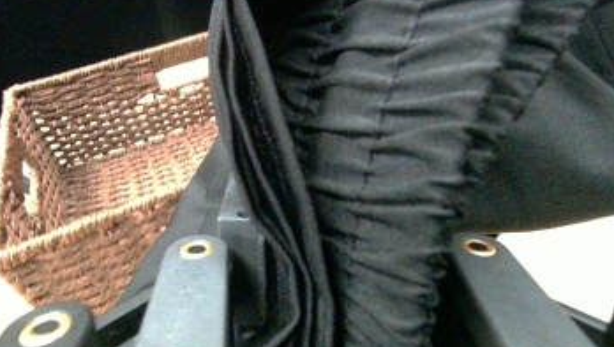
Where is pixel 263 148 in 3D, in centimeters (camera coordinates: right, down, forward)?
(-0.8, -0.5, 7.0)

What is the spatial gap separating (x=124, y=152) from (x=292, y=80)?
45.6cm

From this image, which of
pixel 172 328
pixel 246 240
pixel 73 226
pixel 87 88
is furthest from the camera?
pixel 87 88

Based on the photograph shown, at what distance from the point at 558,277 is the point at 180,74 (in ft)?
1.406

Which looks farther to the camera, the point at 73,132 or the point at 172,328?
the point at 73,132

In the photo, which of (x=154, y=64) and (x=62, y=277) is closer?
(x=62, y=277)

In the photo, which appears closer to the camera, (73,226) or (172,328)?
(172,328)

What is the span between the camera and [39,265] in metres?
0.227

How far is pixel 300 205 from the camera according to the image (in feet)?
0.220

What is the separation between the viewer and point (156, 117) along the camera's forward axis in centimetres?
47.1

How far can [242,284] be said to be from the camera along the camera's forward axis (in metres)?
0.079

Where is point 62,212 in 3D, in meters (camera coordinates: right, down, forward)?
(-0.257, 0.041, 0.388)

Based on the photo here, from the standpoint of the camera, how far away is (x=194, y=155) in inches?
17.94

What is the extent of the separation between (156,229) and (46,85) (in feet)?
0.847

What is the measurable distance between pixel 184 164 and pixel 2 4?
3.445ft

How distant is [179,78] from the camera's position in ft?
1.502

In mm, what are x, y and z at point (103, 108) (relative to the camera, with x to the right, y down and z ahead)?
(-239, -76, 430)

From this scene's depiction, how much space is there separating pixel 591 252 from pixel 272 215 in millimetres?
354

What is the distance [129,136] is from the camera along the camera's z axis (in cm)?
46.8

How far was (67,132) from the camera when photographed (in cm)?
42.7

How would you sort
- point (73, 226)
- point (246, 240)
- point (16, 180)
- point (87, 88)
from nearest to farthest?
point (246, 240) < point (73, 226) < point (16, 180) < point (87, 88)

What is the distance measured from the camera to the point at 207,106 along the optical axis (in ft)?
1.631

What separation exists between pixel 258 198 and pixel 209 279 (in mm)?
16
